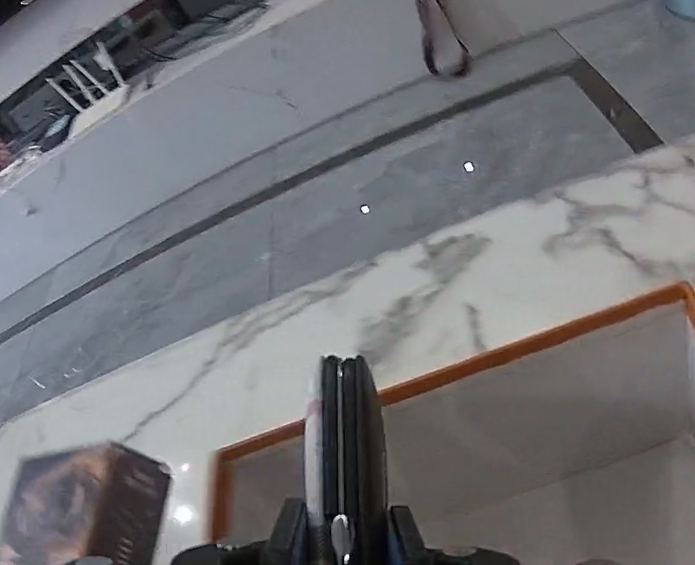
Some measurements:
Measure how far the thin black round case at (352,439) and the surface at (331,77) are from each other.
Answer:
5.0 feet
Give the depth of the thin black round case at (352,439) relative to the camera.
Answer:
0.5 feet
How far does the camera sit from the surface at (3,394)?
Answer:
4.9 feet
Say which is more distant from the camera: the surface at (92,205) or the surface at (691,150).
Answer:
The surface at (92,205)
Compare the surface at (690,87) with the surface at (331,77): which one is closer to the camera?
Answer:
The surface at (690,87)
what is distance of the surface at (175,169) to the camera
Answer:
5.5 feet
camera to the surface at (384,210) distance pls
Answer:
4.1 feet
